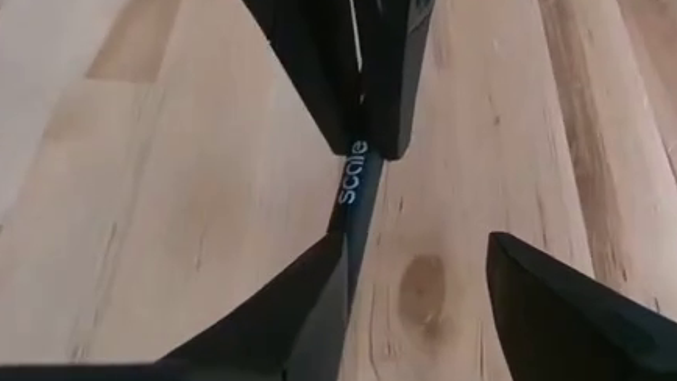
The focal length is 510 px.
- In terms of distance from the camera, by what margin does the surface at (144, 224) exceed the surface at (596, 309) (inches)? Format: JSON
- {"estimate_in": 4.9}
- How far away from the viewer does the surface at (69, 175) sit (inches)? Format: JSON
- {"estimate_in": 7.9}
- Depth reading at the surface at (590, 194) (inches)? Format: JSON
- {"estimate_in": 7.8}
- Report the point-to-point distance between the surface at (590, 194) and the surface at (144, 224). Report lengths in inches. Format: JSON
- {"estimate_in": 6.8}
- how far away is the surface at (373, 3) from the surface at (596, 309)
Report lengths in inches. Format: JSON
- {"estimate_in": 2.8}
